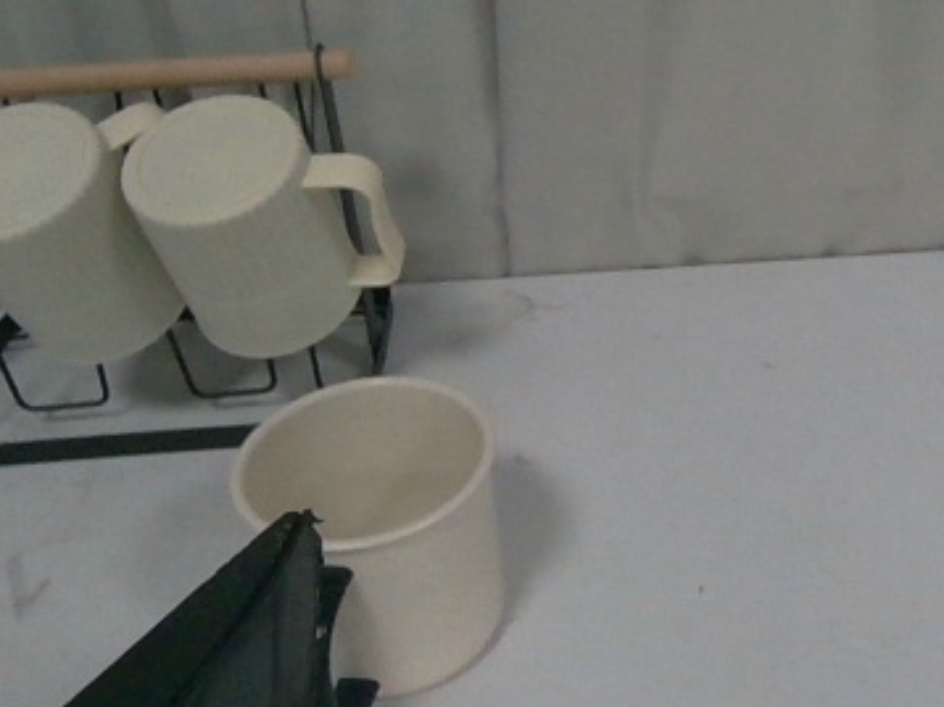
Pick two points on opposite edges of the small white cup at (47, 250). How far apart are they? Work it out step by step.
Physical size ≈ 11.4 cm
Edge pixels: (31, 103), (59, 355)
Size in pixels = √((59 − 31)² + (355 − 103)²) = 254 px
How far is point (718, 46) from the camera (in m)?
0.559
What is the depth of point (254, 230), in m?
0.425
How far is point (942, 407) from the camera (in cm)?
53.3
